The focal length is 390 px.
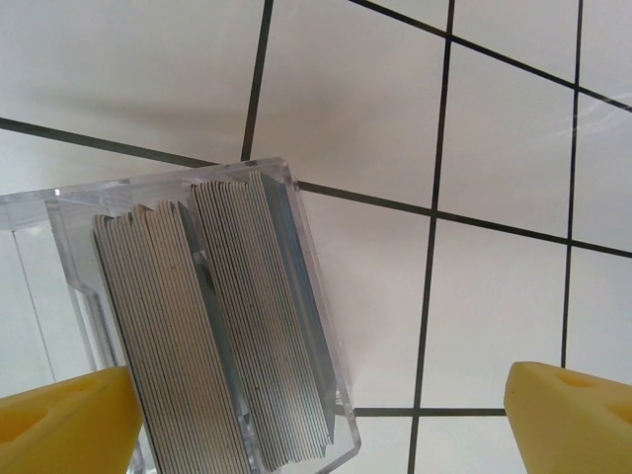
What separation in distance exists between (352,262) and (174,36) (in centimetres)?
12.5

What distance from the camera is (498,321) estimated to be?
213mm

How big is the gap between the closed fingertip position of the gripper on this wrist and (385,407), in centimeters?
10.8

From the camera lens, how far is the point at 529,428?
84mm

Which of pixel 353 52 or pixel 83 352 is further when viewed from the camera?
pixel 353 52

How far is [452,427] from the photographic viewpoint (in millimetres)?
199

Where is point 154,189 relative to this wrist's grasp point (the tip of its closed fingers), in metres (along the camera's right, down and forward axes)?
(-0.067, -0.055, 0.063)

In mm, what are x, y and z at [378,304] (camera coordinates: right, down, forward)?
(30, 31, 188)

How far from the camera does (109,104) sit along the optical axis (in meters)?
0.152

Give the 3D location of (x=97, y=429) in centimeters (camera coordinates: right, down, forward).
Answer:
(-4.3, 3.7, 7.6)

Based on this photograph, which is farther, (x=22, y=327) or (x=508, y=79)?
(x=508, y=79)

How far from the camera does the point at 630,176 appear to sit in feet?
0.853

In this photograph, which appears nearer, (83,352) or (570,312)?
(83,352)

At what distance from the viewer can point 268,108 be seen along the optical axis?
175 mm

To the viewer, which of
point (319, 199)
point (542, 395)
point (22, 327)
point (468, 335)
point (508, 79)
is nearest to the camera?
point (542, 395)

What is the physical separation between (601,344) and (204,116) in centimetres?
26.5

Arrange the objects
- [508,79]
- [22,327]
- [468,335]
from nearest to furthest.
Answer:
1. [22,327]
2. [468,335]
3. [508,79]

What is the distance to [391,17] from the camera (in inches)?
7.90

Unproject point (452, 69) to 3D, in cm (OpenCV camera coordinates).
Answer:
(7.5, -9.4, 21.2)

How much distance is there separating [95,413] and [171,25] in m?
0.152

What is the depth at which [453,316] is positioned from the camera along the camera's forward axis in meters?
0.203

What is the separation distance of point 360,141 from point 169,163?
89 mm

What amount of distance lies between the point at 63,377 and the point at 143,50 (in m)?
0.131

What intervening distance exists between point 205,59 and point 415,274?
139 mm

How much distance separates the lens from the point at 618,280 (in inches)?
9.82

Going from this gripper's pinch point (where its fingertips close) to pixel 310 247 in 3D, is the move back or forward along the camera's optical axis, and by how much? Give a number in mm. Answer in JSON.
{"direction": "forward", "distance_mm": 80}

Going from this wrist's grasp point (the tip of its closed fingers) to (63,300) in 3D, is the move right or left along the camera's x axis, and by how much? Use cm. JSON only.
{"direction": "left", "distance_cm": 9.5}
